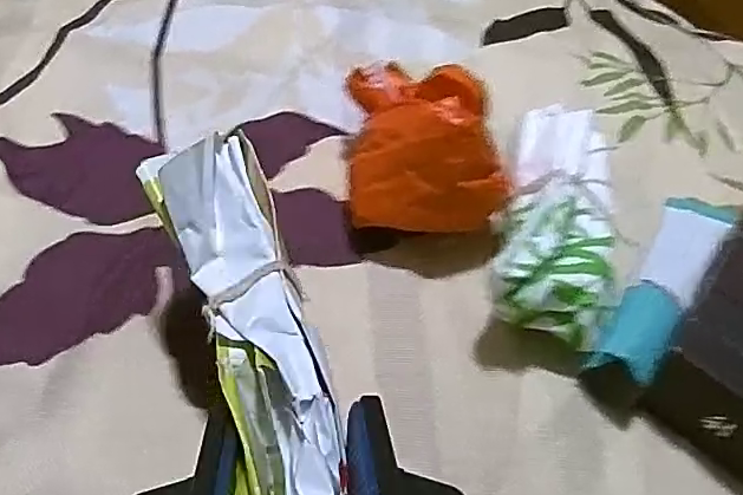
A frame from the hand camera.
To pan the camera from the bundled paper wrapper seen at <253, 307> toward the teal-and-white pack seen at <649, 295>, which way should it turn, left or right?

right

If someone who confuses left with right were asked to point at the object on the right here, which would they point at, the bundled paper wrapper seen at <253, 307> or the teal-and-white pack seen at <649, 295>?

the bundled paper wrapper

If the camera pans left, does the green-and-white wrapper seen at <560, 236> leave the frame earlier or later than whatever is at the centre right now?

earlier

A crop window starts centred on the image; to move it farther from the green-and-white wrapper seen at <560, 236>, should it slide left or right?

left

